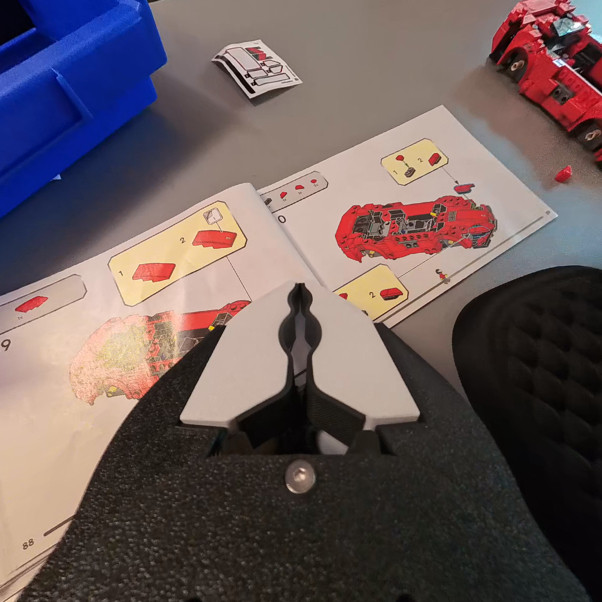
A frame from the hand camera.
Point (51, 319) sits 14.0 cm from the camera.
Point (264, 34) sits 23.2 cm from the camera.
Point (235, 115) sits 19.8 cm from the camera.
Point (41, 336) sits 13.7 cm from the camera.
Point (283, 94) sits 20.8 cm from the camera.
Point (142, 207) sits 16.7 cm from the camera.
